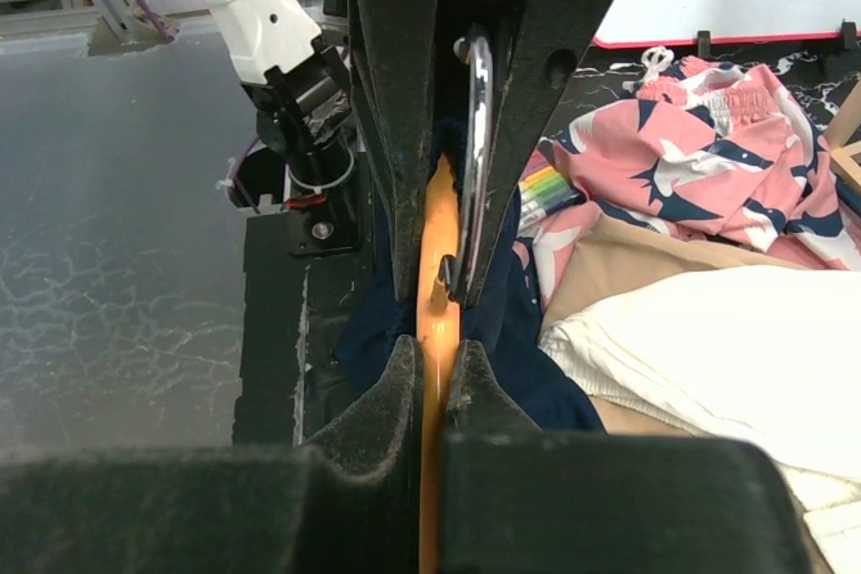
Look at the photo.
> When the orange bar near (438, 312) is moved to the shiny chrome hook near (471, 46), is the motion up or down in the image?
A: down
B: up
B: up
> Will moving the gripper forward by 12 centimetres overshoot the shiny chrome hook near (471, 46) at the fingertips?
A: No
B: Yes
B: Yes
